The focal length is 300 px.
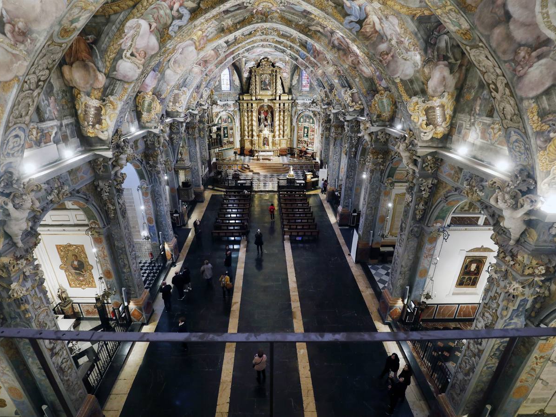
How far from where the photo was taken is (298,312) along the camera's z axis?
444 inches

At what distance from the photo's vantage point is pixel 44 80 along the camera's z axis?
5743 mm

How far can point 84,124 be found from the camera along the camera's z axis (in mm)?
8257

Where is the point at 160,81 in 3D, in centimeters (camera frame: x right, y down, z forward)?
(-464, -498, 1166)

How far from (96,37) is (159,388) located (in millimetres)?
9417

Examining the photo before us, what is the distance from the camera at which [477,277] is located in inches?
434

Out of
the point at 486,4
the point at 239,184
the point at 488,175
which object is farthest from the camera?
the point at 239,184

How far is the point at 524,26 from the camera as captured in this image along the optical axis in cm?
478

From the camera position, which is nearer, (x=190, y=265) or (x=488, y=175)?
(x=488, y=175)

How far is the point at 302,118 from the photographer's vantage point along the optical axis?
1413 inches

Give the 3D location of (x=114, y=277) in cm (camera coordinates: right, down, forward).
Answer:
(-558, 236, 1006)

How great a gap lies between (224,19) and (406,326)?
41.7 ft

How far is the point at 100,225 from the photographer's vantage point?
30.1 ft

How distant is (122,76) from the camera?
315 inches

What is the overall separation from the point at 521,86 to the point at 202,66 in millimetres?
14276

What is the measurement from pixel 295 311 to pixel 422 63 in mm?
8910

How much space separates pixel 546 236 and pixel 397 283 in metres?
5.54

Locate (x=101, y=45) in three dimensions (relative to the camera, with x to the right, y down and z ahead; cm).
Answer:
(-442, -407, 736)

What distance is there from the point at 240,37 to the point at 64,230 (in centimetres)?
1210

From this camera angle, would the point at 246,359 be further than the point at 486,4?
Yes

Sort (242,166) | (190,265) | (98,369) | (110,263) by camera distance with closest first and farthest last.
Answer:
(98,369) < (110,263) < (190,265) < (242,166)

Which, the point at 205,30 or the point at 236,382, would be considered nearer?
the point at 236,382

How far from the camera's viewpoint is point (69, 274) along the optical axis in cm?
1041
